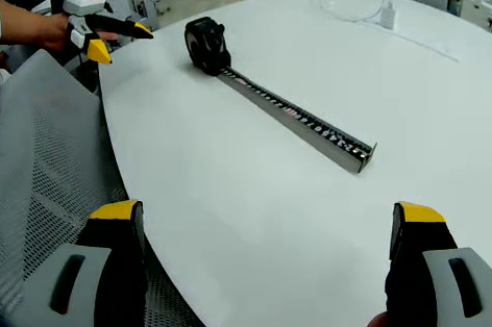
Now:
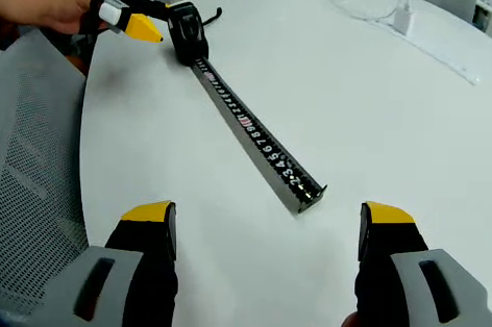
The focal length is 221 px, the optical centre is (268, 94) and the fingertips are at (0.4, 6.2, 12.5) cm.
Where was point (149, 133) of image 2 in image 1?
[191, 138]
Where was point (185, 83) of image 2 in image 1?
[215, 91]
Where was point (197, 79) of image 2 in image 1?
[228, 86]
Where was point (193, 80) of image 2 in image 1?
[223, 88]
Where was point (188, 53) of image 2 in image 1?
[213, 64]
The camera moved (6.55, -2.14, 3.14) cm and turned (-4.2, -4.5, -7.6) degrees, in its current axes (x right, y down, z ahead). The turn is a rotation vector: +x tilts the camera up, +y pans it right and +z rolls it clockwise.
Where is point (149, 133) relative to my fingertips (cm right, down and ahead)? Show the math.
Same point in image 1: (191, 138)
Lens distortion: too large to triangulate
Estimated depth ≈ 21.1 cm
Right of the camera ≈ -12.8 cm
Down from the camera ≈ 4.2 cm
Offset = (right, down, depth) - fingertips = (-12.8, 4.2, 21.1) - (0.4, 6.2, 12.5) = (-13.2, -2.0, 8.6) cm
Between the fingers? no
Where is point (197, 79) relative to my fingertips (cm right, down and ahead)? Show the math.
Same point in image 1: (228, 86)
Lens distortion: small
With the camera's turn undone = (228, 86) rotated by (4.2, 4.5, 7.6) degrees = (248, 66)
Disparity in x = 248 - 197 = 51 px
Pixels from centre = 248 - 268 = -20 px
Depth = (focal length * move right - pixels from centre * move ahead) / disparity = (221 * 6.55 - (-20) * 3.14) / 51 = (1447.55 - (-62.8)) / 51 = 1510.35 / 51 = 29.6 cm
Right of the camera ≈ -9.8 cm
Down from the camera ≈ -2.1 cm
Offset = (right, down, depth) - fingertips = (-9.8, -2.1, 29.6) - (0.4, 6.2, 12.5) = (-10.2, -8.3, 17.1) cm
Between the fingers? no
